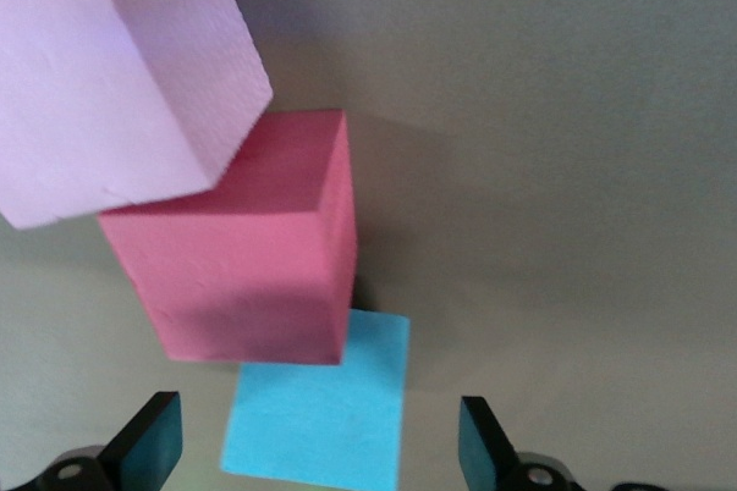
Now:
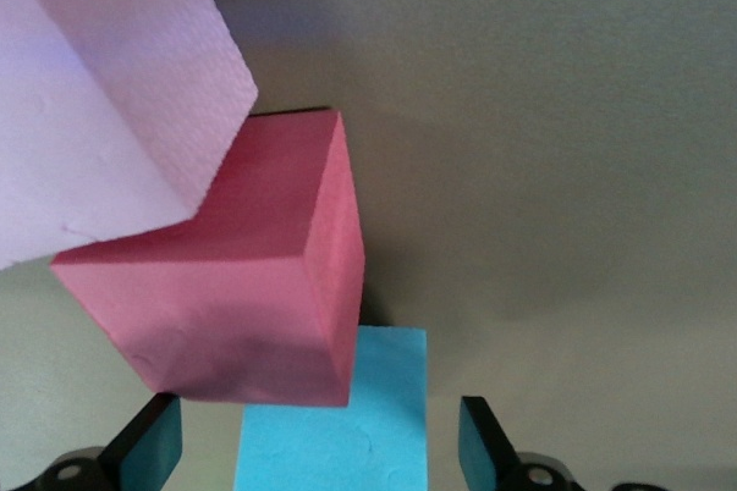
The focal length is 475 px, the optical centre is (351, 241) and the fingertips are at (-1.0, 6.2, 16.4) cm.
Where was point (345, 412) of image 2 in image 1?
[330, 383]
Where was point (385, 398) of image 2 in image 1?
[366, 375]
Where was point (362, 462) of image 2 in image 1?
[341, 429]
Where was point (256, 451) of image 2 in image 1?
[247, 409]
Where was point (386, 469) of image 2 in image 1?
[362, 437]
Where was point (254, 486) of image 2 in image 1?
[244, 441]
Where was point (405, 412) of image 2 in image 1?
[383, 388]
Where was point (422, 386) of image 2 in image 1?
[401, 367]
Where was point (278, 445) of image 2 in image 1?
[267, 406]
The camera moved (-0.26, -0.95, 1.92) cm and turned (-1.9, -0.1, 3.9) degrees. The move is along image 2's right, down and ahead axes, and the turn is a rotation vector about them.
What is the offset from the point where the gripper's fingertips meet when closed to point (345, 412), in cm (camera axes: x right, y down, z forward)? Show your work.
In image 1: (330, 383)
Lens distortion: small
Without the rotation = (330, 383) rotated by (1.9, 0.1, -3.9) degrees = (340, 367)
Disparity in y = 367 - 412 = -45 px
Pixels from centre = 367 - 241 = 126 px
Depth = (focal length * move down - pixels from centre * move ahead) / disparity = (475 * (-0.95) - 126 * 1.92) / (-45) = (-451.25 - 241.92) / (-45) = -693.17 / (-45) = 15.4 cm
Right of the camera = (x - centre x) * depth / focal length = (345 - 351) * 15.4 / 475 = -0.2 cm
Down from the camera = (y - centre y) * depth / focal length = (412 - 241) * 15.4 / 475 = 5.5 cm
Offset = (right, down, depth) - fingertips = (-0.2, 5.5, 15.4) - (-1.0, 6.2, 16.4) = (0.8, -0.7, -1.0) cm
Is that point where the fingertips would close? yes
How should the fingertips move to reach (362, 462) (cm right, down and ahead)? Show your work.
In image 1: (341, 429)
Lens distortion: small
Without the rotation = (341, 429) rotated by (1.9, 0.1, -3.9) degrees = (354, 411)
Disparity in y = 411 - 462 = -51 px
Pixels from centre = 411 - 241 = 170 px
Depth = (focal length * move down - pixels from centre * move ahead) / disparity = (475 * (-0.95) - 170 * 1.92) / (-51) = (-451.25 - 326.4) / (-51) = -777.65 / (-51) = 15.2 cm
Right of the camera = (x - centre x) * depth / focal length = (362 - 351) * 15.2 / 475 = 0.4 cm
Down from the camera = (y - centre y) * depth / focal length = (462 - 241) * 15.2 / 475 = 7.1 cm
Offset = (right, down, depth) - fingertips = (0.4, 7.1, 15.2) - (-1.0, 6.2, 16.4) = (1.4, 0.9, -1.2) cm
Is that point where the fingertips would close? yes
